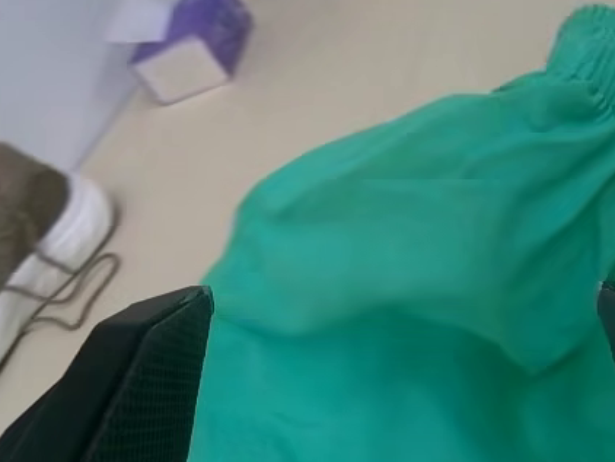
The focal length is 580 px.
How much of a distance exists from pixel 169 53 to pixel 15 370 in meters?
0.34

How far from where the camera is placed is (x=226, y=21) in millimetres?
641

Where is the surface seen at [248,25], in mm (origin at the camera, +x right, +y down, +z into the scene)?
(-66, -235, 672)

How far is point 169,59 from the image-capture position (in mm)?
606

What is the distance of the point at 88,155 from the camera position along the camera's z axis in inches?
25.68

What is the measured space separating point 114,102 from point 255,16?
0.19 meters

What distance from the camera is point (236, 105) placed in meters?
0.56

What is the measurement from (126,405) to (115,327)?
0.053ft

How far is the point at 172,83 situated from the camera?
628 millimetres

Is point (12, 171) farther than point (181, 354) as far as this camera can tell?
Yes

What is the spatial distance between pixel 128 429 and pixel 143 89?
684 mm

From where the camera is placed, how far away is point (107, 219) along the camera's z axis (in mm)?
500

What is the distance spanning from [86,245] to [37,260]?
0.04 m

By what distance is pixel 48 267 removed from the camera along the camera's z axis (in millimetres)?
471

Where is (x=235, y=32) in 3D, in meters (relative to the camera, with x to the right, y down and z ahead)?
(-0.078, -0.218, 0.649)

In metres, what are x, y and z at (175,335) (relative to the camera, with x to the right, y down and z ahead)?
(-0.019, 0.016, 0.086)

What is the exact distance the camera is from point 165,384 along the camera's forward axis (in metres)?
0.08

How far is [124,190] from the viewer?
55.2 cm

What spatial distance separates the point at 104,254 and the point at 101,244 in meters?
0.02

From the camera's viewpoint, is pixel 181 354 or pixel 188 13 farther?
pixel 188 13
